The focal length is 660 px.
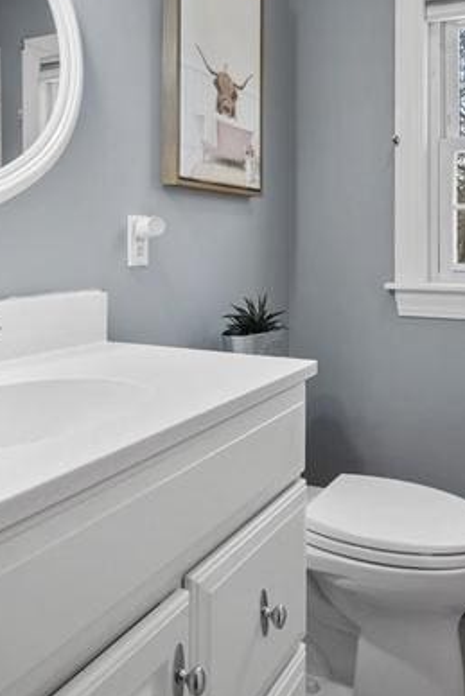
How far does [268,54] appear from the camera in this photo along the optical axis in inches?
82.7

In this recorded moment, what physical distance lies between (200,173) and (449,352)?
102 cm

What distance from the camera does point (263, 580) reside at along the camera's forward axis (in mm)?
1105

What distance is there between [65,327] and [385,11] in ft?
5.14

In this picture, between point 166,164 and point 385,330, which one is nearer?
point 166,164

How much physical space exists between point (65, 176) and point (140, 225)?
0.24 meters

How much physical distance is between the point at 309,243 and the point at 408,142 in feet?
1.63

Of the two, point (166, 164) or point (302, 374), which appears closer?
point (302, 374)

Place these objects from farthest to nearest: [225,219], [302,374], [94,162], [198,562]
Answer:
[225,219]
[94,162]
[302,374]
[198,562]

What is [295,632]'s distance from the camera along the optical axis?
1255 mm

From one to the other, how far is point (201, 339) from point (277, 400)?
801 millimetres

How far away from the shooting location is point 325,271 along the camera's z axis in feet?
7.65

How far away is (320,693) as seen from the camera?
1.81m

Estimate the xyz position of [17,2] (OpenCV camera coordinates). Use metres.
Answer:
(-0.40, -0.65, 1.17)

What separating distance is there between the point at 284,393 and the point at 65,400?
1.16ft

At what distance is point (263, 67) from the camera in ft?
6.61

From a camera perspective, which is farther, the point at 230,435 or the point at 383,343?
the point at 383,343

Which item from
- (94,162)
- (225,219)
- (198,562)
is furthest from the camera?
(225,219)

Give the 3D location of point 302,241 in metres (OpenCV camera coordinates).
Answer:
(0.25, -0.39, 2.36)

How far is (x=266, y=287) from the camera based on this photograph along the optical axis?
2.24 metres

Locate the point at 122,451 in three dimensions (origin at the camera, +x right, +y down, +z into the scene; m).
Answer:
(-0.11, 0.10, 0.73)

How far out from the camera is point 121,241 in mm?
1536

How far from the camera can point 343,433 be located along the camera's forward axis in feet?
7.81
